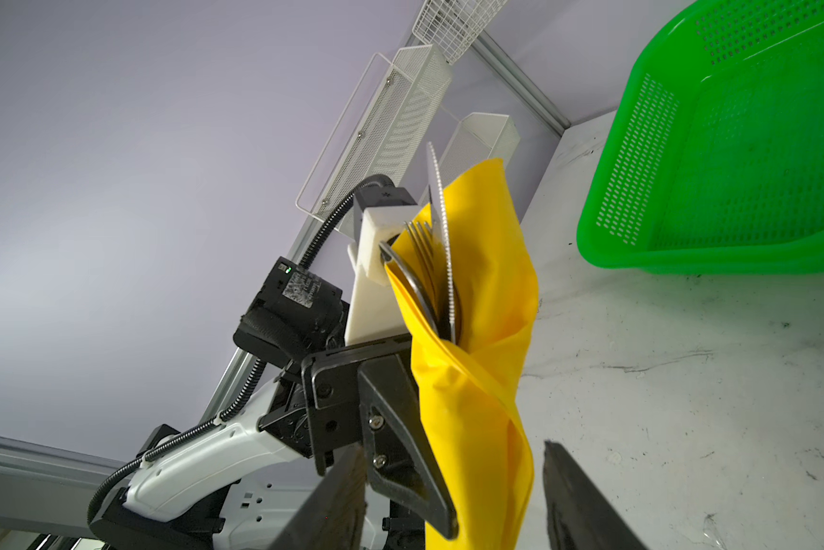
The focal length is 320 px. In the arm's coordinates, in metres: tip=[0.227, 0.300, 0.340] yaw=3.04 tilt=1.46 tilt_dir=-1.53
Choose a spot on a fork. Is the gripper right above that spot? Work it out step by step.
Fork: at (423, 242)
Spot straight below the gripper: (507, 483)
Gap right in the picture ≈ 0.018 m (as if seen from straight overhead; perspective puts the point's pixel left of the landing spot)
Gap up in the picture ≈ 0.065 m
Picture right, in the arm's axes = (cos(yaw), sin(yaw)) = (cos(3.04), sin(3.04)) = (-0.995, 0.101)
Picture up, in the arm's axes = (-sin(yaw), cos(yaw)) = (-0.101, -0.995)
Move = gap right * picture right + gap up * picture up = 0.018 * (-0.995, 0.101) + 0.065 * (-0.101, -0.995) = (-0.024, -0.063) m
Goal = tip + move = (0.227, 0.300) + (-0.024, -0.063) = (0.203, 0.237) m
Distance to move = sqrt((-0.024)^2 + (-0.063)^2) = 0.067 m
Lined up (within 0.02 m)? 0.067 >= 0.02, so no
